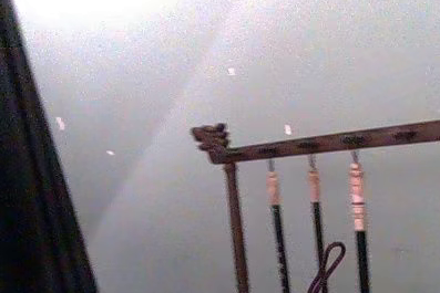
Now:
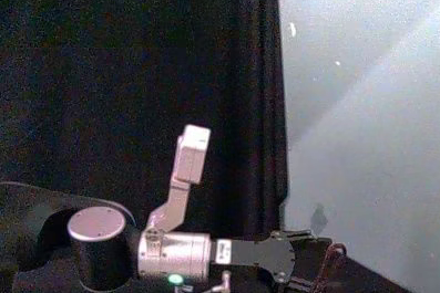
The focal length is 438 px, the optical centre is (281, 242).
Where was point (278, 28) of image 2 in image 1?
[46, 124]
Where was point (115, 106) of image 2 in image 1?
out of view
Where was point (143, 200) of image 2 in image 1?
out of view
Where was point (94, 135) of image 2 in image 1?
out of view
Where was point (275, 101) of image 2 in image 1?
[59, 198]
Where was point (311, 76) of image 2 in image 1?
[90, 169]
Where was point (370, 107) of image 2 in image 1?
[151, 193]
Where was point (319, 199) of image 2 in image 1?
[129, 291]
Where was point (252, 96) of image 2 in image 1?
[30, 198]
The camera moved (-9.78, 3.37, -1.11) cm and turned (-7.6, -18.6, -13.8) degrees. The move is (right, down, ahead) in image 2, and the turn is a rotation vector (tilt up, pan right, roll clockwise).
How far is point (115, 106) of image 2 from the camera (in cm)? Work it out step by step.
Match in image 1: out of view, so can't triangulate
Depth by eye ≈ 93.0 cm
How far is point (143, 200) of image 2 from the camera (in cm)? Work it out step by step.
Match in image 1: out of view, so can't triangulate
Depth by eye ≈ 100.5 cm
